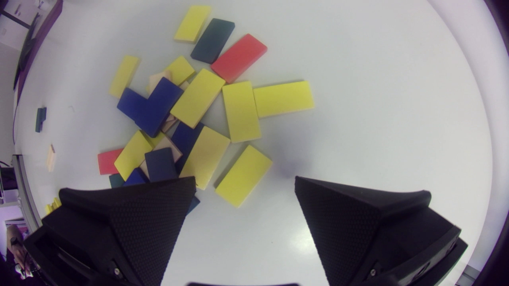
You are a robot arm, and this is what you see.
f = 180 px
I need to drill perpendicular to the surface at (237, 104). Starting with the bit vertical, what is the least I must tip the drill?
0 deg
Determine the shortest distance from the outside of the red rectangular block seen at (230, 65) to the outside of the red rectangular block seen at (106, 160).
4.1in
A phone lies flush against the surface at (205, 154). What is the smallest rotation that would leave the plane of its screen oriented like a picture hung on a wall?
80 deg
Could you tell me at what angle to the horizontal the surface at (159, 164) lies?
2 deg
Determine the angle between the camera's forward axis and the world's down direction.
1 deg
